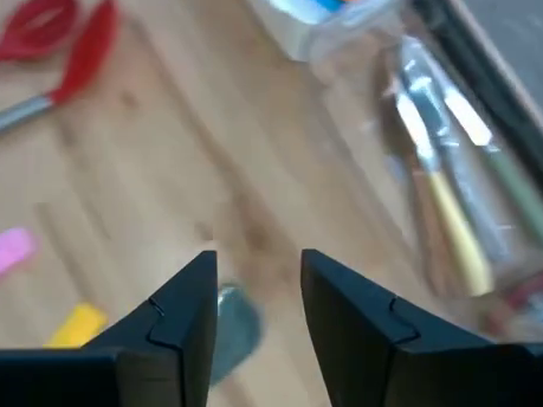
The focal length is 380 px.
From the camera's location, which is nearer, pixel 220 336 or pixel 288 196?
pixel 220 336

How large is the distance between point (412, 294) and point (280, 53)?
9.79 inches

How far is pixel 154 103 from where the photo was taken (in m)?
0.353

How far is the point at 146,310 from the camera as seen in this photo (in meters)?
0.068

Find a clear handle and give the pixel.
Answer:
(1, 254)

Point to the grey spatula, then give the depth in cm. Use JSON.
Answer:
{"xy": [238, 323], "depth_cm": 33.1}

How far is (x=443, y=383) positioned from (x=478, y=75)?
1.240 feet

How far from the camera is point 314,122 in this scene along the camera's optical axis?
362 millimetres

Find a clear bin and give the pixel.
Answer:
[457, 172]

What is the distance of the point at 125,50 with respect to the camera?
14.04 inches

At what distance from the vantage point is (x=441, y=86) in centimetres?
36.9

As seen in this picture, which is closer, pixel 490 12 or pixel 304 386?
pixel 304 386

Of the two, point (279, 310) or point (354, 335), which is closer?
point (354, 335)

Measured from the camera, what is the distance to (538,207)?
357 millimetres

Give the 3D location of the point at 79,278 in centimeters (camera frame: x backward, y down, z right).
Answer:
(-33.1, 6.8, -17.4)

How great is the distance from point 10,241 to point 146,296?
0.444ft

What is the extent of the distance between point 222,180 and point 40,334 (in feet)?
0.706

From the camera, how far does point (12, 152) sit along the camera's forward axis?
33.8 cm

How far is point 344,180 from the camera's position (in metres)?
0.359

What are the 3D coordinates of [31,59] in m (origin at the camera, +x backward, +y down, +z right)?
(-0.349, -0.140, -0.233)
